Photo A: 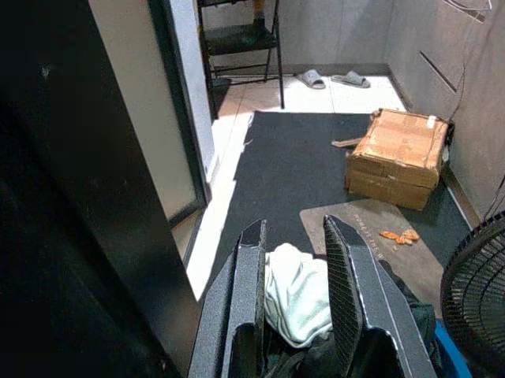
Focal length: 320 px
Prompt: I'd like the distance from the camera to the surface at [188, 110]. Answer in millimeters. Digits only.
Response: 997

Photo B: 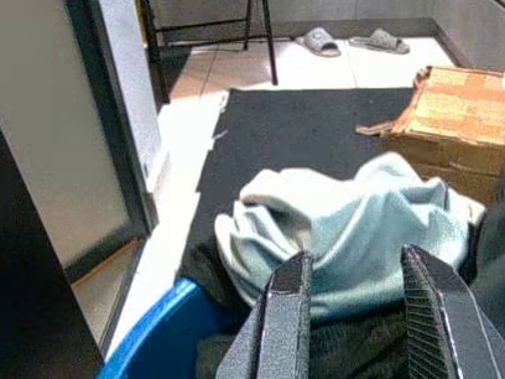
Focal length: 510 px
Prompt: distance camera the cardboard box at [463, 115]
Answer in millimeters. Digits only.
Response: 1088

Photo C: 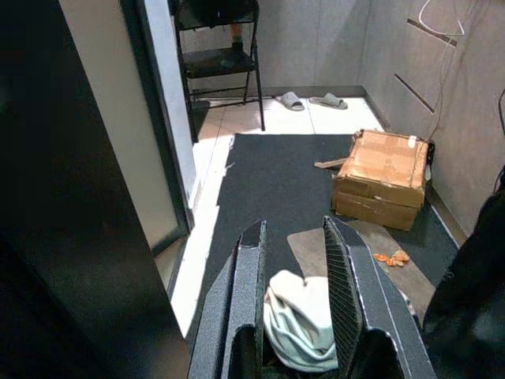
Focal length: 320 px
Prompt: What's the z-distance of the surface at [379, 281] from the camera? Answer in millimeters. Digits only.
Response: 76

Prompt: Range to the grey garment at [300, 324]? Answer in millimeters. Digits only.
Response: 361

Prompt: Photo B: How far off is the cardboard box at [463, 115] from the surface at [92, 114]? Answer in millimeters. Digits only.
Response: 768

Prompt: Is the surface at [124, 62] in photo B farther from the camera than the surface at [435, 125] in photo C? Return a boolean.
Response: false

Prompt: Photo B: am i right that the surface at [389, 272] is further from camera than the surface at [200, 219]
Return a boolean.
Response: false

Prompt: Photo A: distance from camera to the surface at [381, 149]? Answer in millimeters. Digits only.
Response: 1139

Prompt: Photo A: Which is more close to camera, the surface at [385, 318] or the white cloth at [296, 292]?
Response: surface at [385, 318]

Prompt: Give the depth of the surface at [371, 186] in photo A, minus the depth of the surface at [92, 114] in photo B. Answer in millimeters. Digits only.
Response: 219

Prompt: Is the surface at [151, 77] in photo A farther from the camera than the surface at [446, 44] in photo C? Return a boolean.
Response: false

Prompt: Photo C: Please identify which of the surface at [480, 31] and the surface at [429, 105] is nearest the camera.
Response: surface at [480, 31]

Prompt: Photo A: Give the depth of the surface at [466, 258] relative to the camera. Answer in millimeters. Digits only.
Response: 466

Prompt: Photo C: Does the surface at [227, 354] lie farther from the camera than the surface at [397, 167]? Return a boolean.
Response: false

